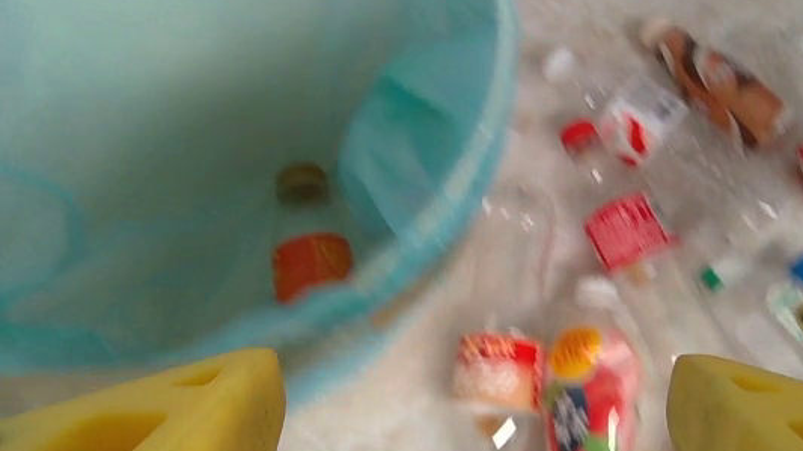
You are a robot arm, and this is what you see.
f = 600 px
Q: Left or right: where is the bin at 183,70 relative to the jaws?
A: Left
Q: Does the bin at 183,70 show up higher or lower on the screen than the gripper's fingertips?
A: Higher
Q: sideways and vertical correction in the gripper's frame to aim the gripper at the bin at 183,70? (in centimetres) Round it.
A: Left 18 centimetres, down 3 centimetres
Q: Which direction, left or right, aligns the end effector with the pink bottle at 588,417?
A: Right
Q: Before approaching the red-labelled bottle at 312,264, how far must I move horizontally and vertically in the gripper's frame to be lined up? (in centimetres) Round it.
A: Left 11 centimetres, down 17 centimetres
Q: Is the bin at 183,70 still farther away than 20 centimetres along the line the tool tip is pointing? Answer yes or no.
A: Yes
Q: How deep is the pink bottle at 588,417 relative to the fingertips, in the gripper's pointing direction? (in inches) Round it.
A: 8 inches
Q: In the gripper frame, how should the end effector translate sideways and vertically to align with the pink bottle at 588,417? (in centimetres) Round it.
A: Right 7 centimetres, down 23 centimetres
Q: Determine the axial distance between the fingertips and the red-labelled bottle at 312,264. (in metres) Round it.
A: 0.27 metres
